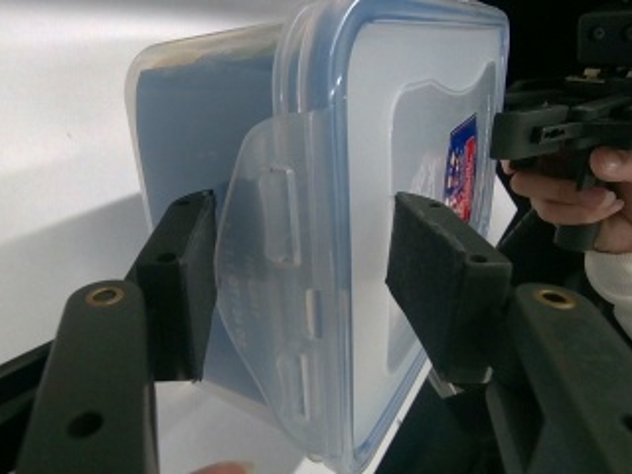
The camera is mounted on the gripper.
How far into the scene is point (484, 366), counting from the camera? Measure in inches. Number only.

3.4

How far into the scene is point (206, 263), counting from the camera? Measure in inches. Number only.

3.8

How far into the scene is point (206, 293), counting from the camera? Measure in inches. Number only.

3.7

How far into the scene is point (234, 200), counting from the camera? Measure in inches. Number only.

4.2

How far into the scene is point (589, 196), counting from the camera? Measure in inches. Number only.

10.7

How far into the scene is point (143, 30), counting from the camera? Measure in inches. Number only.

8.3

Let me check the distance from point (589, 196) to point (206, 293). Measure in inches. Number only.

10.3

